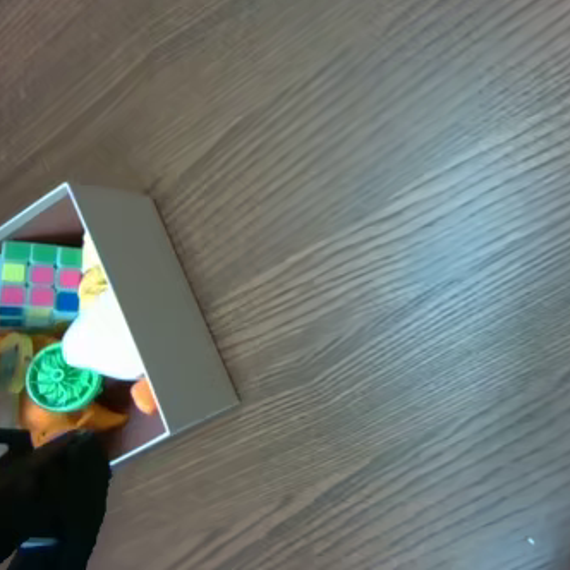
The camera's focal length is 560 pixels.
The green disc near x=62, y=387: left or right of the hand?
left
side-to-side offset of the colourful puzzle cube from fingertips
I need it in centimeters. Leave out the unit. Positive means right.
-25.5
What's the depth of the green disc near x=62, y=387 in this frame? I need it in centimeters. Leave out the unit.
41.6
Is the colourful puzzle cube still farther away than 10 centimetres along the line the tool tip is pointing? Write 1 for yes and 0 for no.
1
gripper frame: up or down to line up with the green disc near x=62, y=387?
down
